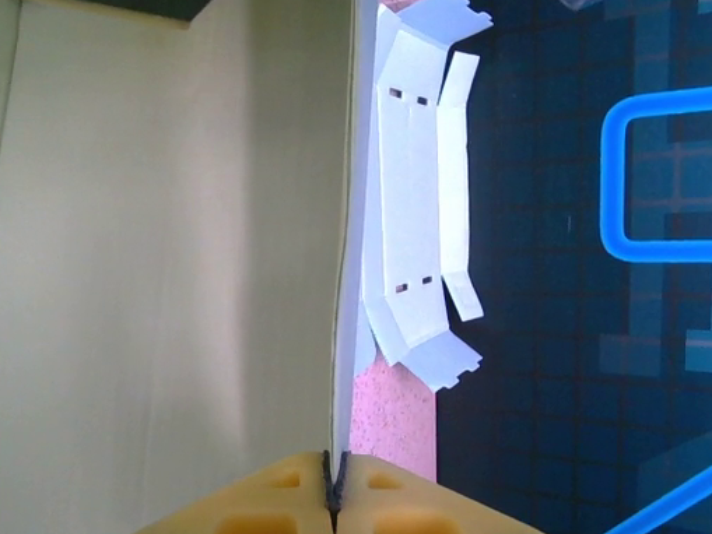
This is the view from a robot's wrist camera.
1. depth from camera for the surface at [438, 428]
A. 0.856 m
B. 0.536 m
B
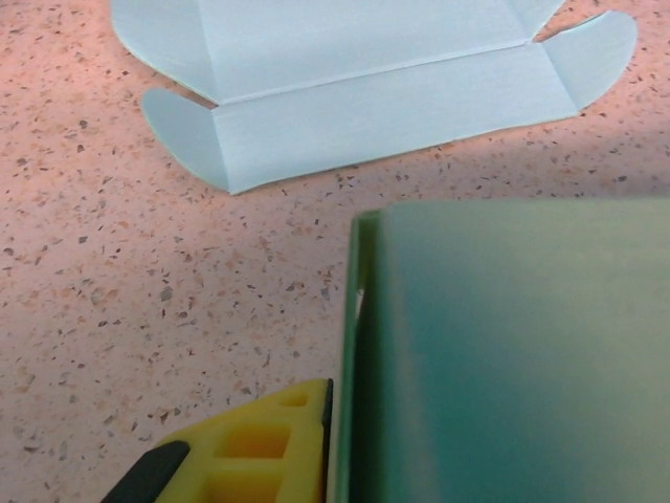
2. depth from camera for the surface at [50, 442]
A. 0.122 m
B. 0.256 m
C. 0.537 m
A
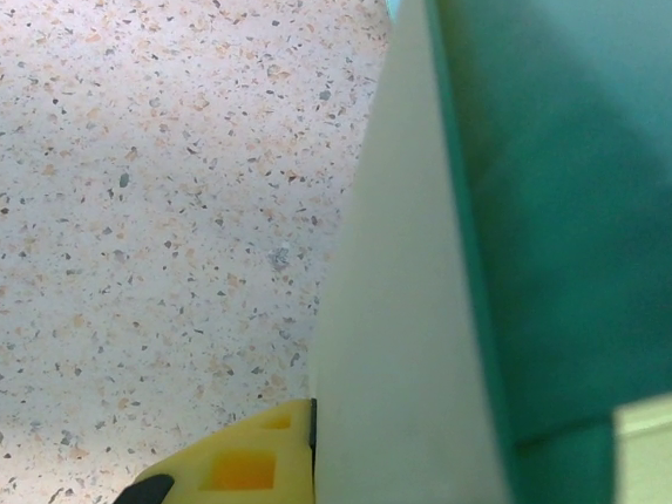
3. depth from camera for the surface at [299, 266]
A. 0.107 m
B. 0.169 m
B
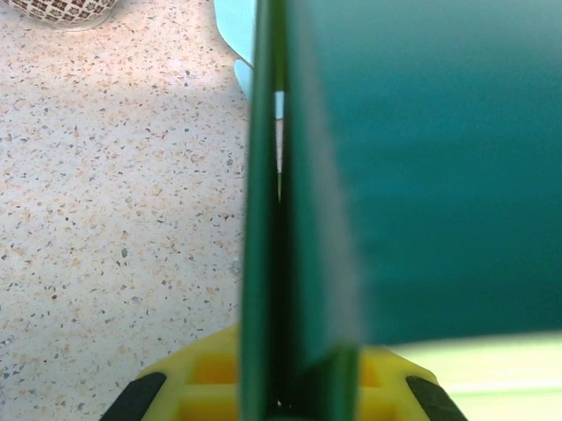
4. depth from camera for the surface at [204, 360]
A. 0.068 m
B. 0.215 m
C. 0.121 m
A
